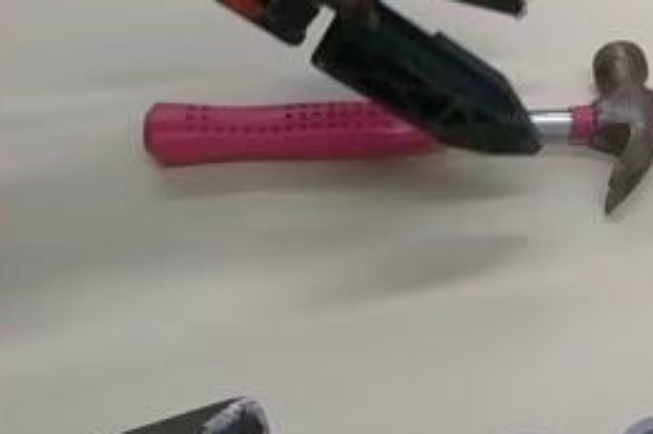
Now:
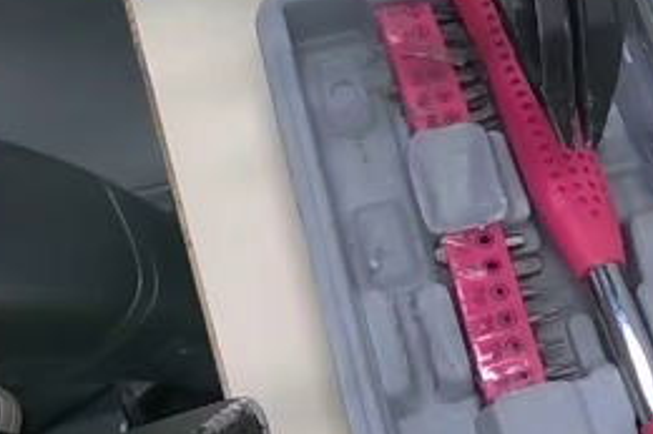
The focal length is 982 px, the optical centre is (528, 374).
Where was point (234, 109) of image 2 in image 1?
out of view
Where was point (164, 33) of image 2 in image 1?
out of view
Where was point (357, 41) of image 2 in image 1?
out of view
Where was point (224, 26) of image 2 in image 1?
out of view
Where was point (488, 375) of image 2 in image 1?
out of view
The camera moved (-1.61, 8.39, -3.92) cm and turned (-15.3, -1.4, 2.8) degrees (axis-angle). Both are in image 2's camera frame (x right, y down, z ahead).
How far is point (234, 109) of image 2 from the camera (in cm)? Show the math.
Same point in image 1: out of view, so can't triangulate
Estimated depth ~ 28.6 cm
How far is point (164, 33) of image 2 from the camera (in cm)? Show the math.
Same point in image 1: out of view, so can't triangulate
Estimated depth ~ 29.4 cm
